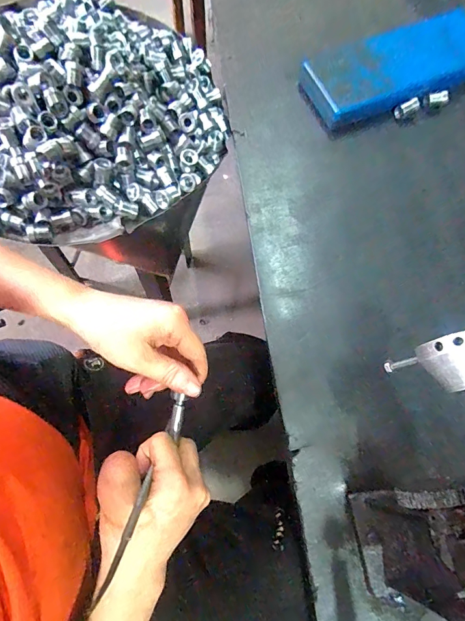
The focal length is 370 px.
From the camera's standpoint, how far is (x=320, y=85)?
45.8cm

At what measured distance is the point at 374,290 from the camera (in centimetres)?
41.0

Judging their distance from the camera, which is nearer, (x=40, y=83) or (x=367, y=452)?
(x=367, y=452)

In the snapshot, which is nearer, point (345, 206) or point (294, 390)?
point (294, 390)

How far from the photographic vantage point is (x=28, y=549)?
0.899ft

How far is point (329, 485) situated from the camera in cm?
33.7

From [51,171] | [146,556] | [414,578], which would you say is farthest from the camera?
[51,171]

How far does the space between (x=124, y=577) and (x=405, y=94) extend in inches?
22.83

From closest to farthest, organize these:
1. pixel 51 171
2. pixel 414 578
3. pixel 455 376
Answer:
1. pixel 455 376
2. pixel 414 578
3. pixel 51 171

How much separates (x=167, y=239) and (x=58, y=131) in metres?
0.220

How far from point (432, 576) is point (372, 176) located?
411 mm

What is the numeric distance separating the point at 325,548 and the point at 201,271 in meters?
0.804

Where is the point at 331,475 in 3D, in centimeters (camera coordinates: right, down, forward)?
(9.2, 15.4, 33.9)

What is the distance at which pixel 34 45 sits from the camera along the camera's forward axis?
0.429 metres

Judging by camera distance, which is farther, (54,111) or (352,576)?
(54,111)

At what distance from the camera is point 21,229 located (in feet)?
1.446

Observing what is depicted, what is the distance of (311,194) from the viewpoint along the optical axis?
439 millimetres

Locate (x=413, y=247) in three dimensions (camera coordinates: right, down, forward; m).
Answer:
(0.206, -0.071, 0.427)

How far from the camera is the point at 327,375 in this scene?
0.375 metres

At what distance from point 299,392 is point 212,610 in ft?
0.762

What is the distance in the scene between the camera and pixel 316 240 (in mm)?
424

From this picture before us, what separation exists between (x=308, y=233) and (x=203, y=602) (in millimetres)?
401

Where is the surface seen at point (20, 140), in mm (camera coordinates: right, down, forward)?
(-227, -181, 412)
